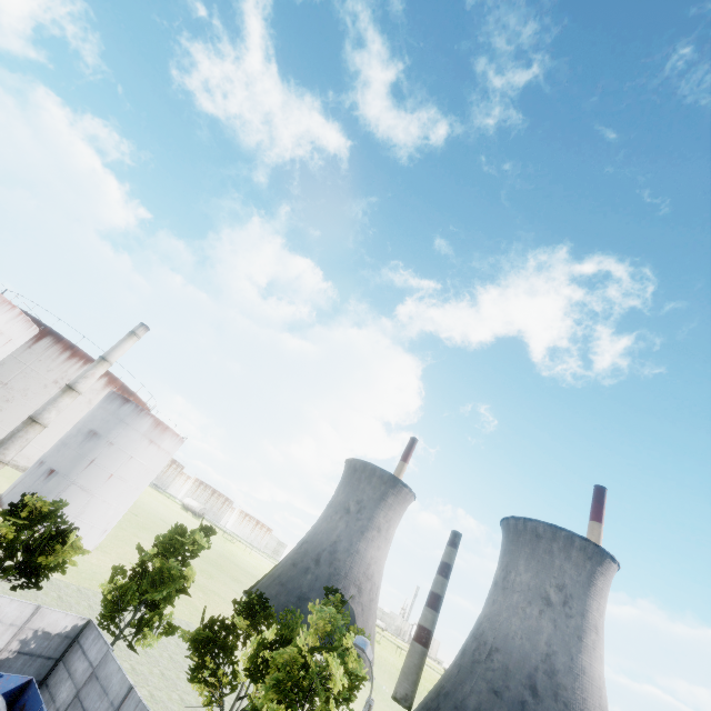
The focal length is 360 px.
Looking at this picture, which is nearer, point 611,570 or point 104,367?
point 104,367

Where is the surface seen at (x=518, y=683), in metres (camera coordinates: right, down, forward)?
(28.44, 57.37, 62.12)

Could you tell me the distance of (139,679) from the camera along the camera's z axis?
2541 centimetres

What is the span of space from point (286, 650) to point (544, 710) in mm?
71536

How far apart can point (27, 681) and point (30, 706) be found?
3.63ft

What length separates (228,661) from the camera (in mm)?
18938

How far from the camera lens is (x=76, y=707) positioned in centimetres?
1631

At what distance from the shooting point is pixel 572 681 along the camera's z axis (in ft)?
204

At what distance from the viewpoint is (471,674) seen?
66.7 meters

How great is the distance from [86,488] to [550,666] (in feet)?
265

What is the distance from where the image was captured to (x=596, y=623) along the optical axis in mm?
69312

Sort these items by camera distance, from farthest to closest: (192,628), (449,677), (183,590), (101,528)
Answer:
1. (449,677)
2. (101,528)
3. (192,628)
4. (183,590)

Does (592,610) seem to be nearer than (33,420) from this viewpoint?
No

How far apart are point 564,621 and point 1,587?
85.2 m

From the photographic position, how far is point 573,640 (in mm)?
66250

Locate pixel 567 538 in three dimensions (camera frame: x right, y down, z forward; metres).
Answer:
(45.09, 38.94, 75.75)

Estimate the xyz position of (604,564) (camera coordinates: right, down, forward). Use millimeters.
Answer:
(52266, 43885, 74500)

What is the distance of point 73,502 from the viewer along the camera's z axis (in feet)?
142

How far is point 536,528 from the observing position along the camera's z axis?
260 feet

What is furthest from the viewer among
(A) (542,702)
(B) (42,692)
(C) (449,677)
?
(C) (449,677)

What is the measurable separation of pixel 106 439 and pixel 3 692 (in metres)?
37.3

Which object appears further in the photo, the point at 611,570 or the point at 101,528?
the point at 611,570

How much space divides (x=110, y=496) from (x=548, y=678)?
77420 mm
